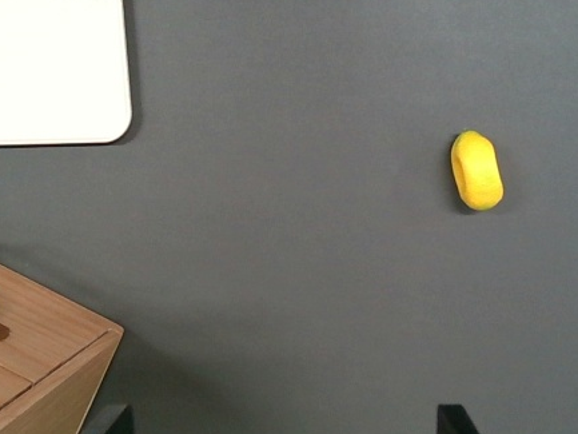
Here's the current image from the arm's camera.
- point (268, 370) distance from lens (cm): 62.2
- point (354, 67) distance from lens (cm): 56.5
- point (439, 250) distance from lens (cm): 58.3
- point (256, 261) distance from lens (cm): 60.4
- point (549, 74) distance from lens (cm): 54.6
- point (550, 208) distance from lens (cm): 56.5
